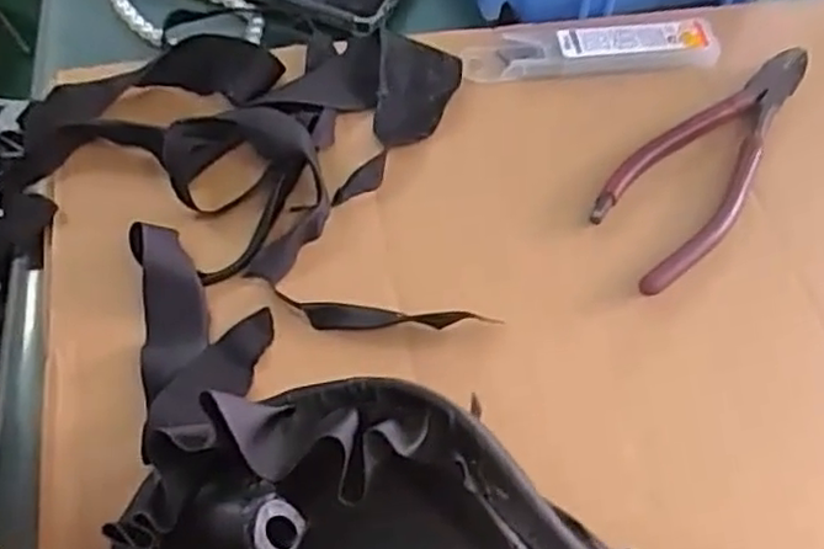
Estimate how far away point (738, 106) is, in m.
0.35
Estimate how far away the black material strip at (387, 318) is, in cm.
30.1
